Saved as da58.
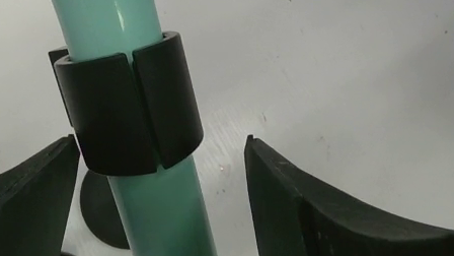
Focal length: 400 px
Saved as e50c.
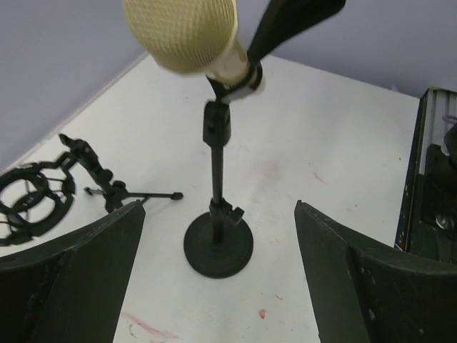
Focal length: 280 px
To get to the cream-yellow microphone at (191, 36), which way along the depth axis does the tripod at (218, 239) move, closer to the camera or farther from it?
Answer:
closer
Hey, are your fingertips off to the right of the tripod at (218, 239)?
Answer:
Yep
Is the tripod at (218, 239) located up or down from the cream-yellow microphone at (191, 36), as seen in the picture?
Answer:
down
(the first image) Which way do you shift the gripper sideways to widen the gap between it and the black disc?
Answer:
right
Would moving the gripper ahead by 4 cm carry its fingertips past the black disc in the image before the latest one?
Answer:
Nope
